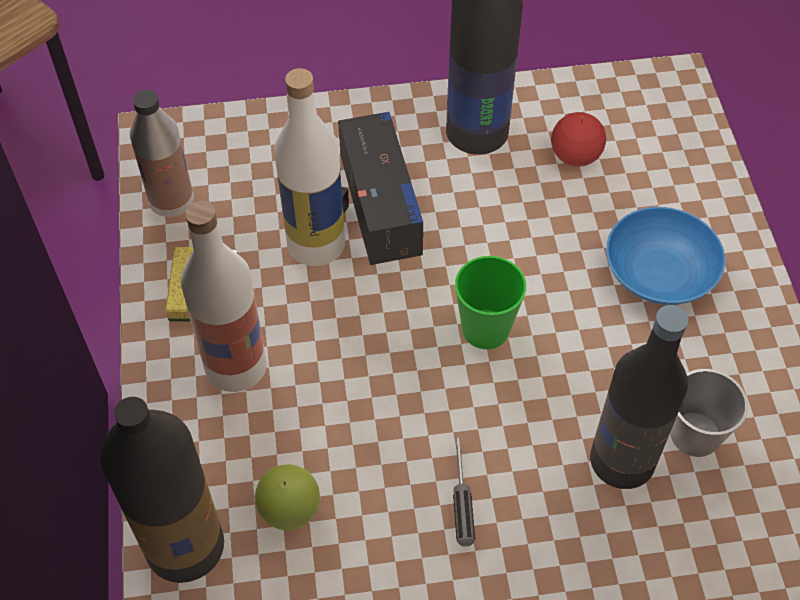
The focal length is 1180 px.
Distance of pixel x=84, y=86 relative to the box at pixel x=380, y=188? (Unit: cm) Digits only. 151
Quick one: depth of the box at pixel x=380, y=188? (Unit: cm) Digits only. 150
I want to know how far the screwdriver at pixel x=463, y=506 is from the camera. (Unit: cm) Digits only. 131
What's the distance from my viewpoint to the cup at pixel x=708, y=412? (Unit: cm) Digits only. 138
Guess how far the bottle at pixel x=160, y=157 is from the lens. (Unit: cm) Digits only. 146
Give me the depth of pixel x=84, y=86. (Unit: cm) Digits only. 278
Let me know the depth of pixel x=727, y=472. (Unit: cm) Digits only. 135
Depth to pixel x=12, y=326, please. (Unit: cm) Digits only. 164
